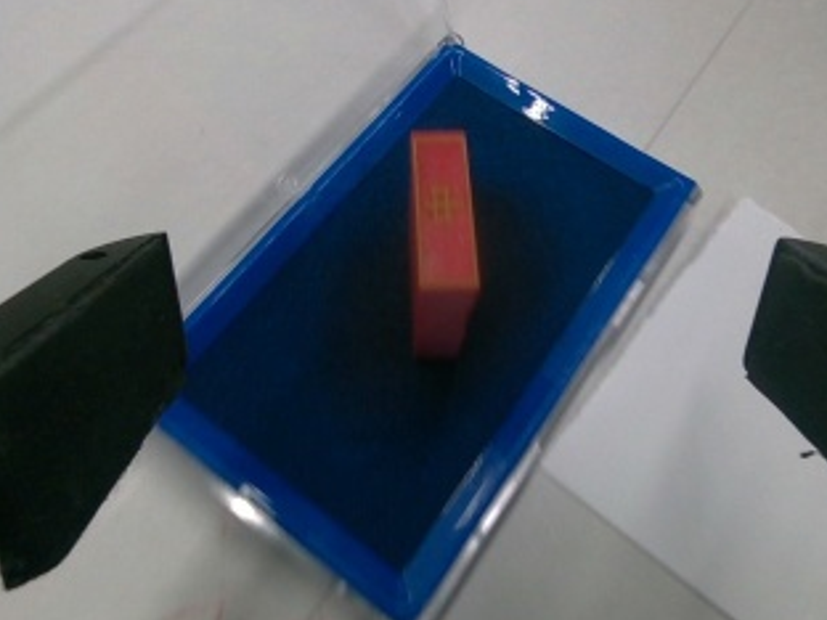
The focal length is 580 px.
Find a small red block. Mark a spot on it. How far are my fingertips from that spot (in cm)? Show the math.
Where the fingertips would meet: at (452, 282), depth ≈ 10.8 cm
Small red block: at (443, 237), depth ≈ 11.3 cm
Ahead = object depth - fingertip depth = 11.3 - 10.8 = 0.5 cm
Right of the fingertips ≈ -0.1 cm
Down from the fingertips ≈ -0.9 cm
Total distance = sqrt(ahead^2 + right^2 + down^2) = sqrt(0.5^2 + (-0.1)^2 + (-0.9)^2) = 1.0 cm
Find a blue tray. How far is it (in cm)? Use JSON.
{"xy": [377, 441], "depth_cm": 13.0}
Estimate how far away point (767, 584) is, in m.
0.134
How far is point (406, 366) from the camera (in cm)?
13.6
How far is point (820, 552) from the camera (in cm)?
13.7
